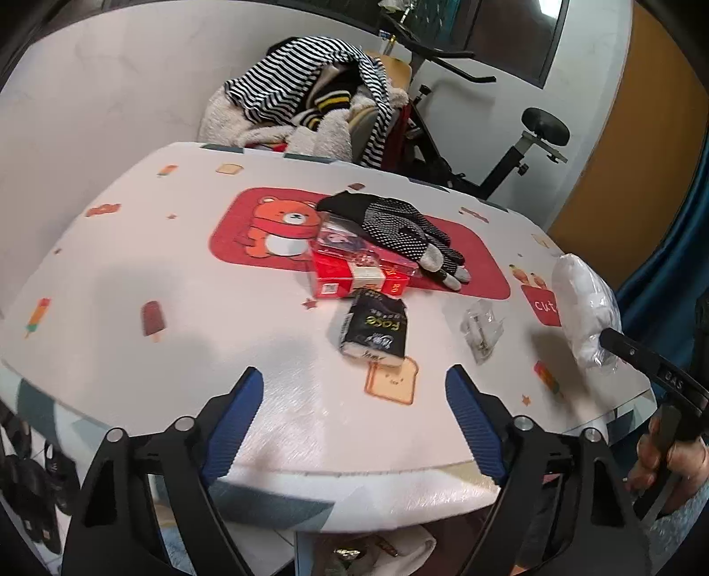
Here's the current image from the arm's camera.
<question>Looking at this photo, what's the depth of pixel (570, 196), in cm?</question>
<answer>54.2 centimeters.</answer>
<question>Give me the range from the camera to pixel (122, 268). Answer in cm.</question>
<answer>20.4 centimeters.</answer>
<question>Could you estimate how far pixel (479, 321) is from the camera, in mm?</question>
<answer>255 millimeters.</answer>
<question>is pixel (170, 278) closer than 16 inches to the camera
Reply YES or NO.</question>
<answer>YES.</answer>
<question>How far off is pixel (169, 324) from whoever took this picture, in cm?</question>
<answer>18.4 centimeters.</answer>
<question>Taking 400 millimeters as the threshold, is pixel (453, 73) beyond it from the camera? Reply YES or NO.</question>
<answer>YES.</answer>
